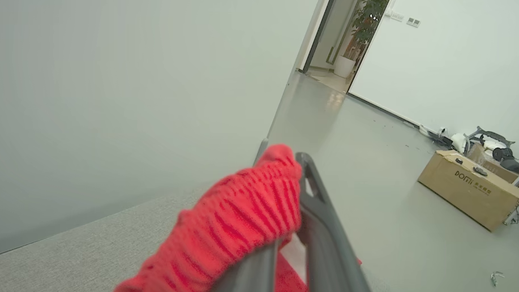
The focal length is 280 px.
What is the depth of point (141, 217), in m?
0.452
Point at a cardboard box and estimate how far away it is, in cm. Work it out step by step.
Pixel: (468, 187)
Edges: (457, 208), (483, 167)
Span in pixels = sqrt((483 - 457)^2 + (208 - 167)^2) = 49 px
Physical span: about 32.1 cm
Distance = focal length * physical span / span in pixels = 280 * 32.1 / 49 = 183.4 cm
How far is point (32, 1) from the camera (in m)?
0.421
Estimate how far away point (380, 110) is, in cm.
401.4
